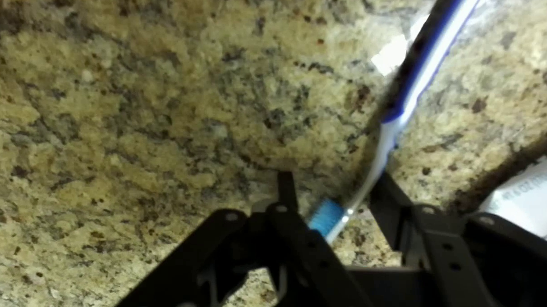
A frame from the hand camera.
Where in the image do you see a toothbrush, and how far from the camera (in inches)?
Answer:
(421, 78), 6 inches
Find out if point (325, 136) is farther than 3.7 inches from the camera
True or false?
Answer:
True
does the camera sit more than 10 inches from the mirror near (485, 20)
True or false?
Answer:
I don't see the mirror anywhere in the frame.
